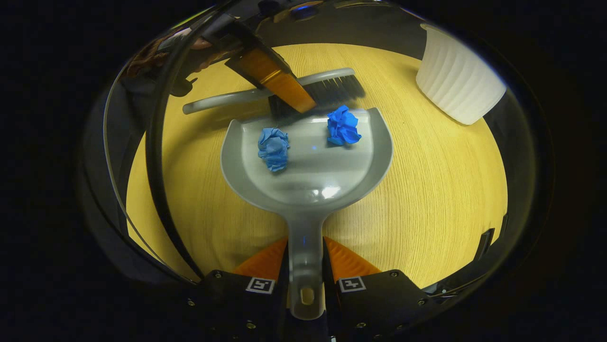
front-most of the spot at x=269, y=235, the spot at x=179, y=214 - the spot at x=269, y=235
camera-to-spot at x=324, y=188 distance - 17.6 cm
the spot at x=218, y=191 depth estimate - 21.1 cm
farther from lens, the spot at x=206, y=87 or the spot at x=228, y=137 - the spot at x=206, y=87
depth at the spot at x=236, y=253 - 17.7 cm
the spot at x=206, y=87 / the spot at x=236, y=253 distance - 52.5 cm
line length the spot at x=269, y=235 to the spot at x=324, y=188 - 10.0 cm
